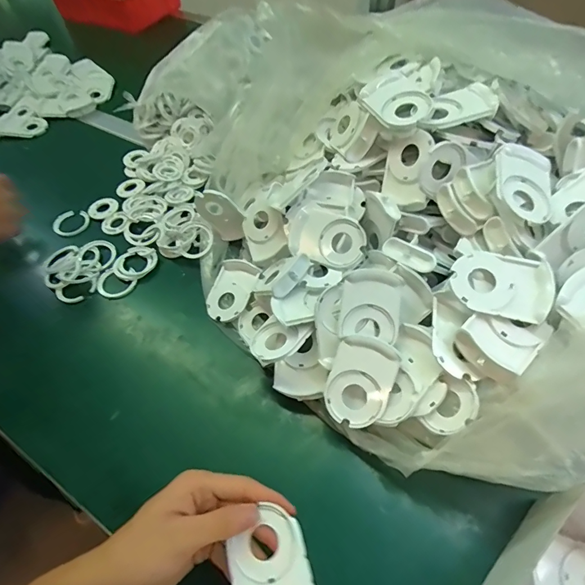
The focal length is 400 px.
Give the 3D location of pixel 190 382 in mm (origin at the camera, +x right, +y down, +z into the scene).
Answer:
(-117, 103, 456)

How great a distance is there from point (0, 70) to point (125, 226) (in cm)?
51.9

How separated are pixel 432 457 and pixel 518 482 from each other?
0.206 ft

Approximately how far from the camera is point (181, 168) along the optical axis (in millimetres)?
657

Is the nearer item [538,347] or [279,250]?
[538,347]

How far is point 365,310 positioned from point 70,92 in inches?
29.93

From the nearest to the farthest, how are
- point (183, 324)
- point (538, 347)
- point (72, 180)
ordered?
point (538, 347)
point (183, 324)
point (72, 180)

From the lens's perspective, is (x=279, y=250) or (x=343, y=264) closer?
(x=343, y=264)

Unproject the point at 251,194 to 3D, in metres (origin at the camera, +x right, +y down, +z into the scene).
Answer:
(-0.060, -0.143, 0.579)

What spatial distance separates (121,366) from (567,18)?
79.38 inches

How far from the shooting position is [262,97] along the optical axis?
54.1 centimetres

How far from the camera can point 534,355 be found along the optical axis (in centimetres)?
32.8

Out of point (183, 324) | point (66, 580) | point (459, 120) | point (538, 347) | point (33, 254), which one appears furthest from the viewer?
point (33, 254)

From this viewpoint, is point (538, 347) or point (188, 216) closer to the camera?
point (538, 347)

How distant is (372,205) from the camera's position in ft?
1.528

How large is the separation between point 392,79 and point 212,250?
305 mm

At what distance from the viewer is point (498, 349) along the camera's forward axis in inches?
12.76

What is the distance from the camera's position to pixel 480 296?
33.8 cm

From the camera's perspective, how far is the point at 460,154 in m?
0.404

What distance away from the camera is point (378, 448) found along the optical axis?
1.212 ft

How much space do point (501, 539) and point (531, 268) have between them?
0.789 feet

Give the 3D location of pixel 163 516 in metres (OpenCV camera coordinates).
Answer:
(-0.094, 0.162, 0.288)

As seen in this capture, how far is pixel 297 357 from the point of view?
16.39 inches
